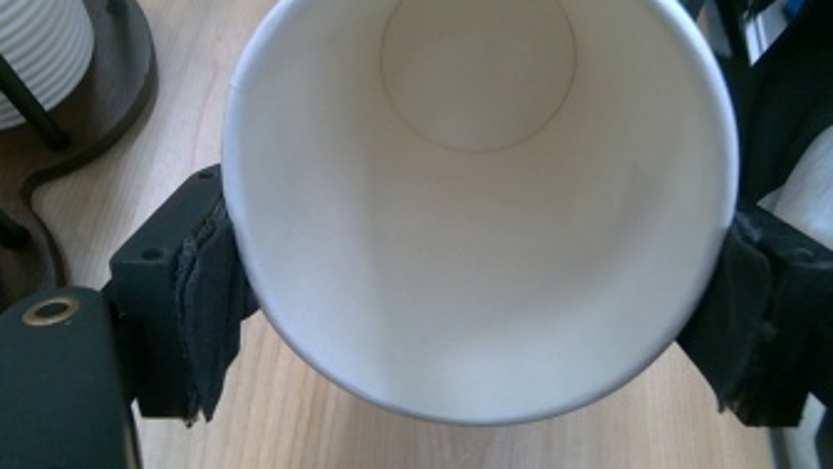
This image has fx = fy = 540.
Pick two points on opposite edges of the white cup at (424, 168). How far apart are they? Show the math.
Real span ≈ 7.0 cm
Edge pixels: (224, 168), (737, 168)
Apparent span = 737 - 224 = 513 px
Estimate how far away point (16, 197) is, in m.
0.19
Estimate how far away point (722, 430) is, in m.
0.21
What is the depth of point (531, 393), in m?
0.09
